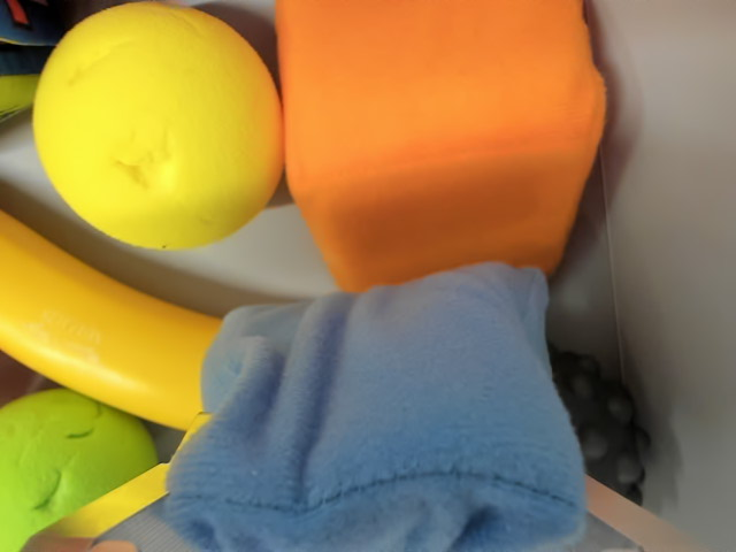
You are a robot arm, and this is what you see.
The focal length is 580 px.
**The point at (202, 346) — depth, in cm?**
17.6

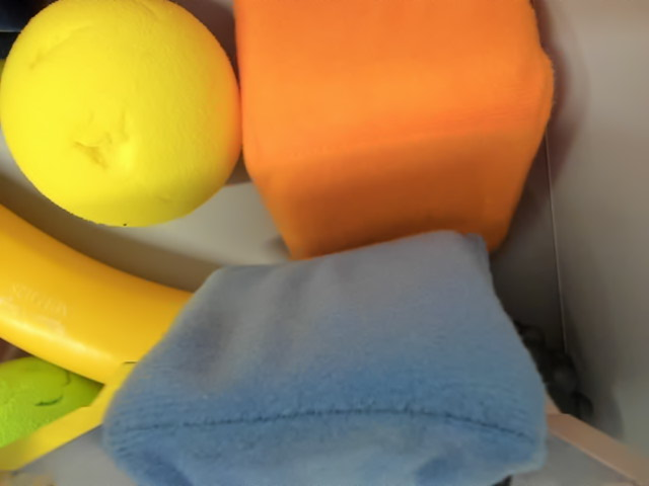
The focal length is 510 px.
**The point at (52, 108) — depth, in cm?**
11.8

